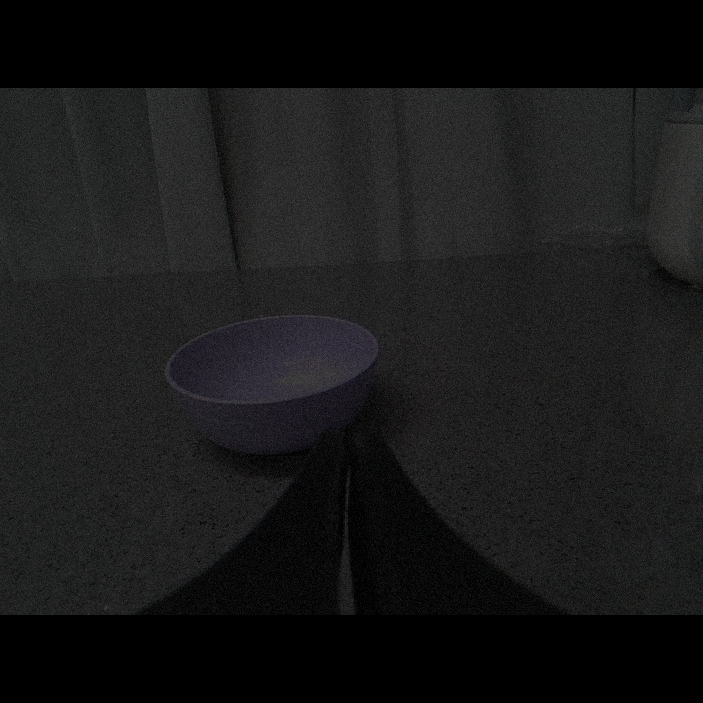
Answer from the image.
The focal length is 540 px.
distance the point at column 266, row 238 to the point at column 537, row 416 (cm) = 51.4
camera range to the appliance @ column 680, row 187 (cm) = 53.5
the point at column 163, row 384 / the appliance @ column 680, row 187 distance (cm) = 51.5
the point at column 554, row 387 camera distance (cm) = 39.8
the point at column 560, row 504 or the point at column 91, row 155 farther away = point at column 91, row 155
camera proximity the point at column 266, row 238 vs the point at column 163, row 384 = point at column 163, row 384
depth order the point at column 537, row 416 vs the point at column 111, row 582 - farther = point at column 537, row 416
